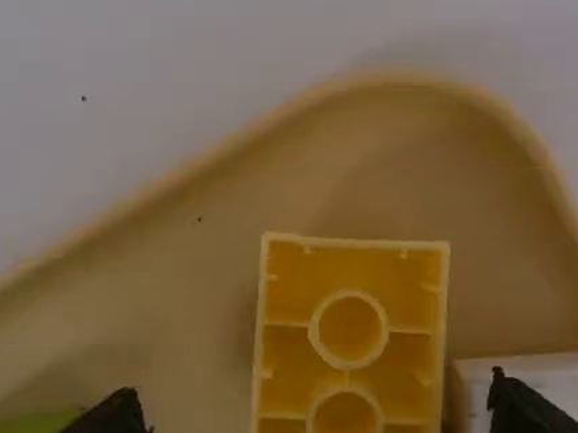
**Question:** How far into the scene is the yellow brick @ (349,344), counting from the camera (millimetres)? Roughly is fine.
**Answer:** 92mm

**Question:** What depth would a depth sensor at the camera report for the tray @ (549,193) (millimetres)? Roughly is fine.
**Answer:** 109mm

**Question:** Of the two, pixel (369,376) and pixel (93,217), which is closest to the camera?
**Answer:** pixel (369,376)

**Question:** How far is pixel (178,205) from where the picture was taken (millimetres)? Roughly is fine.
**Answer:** 116mm

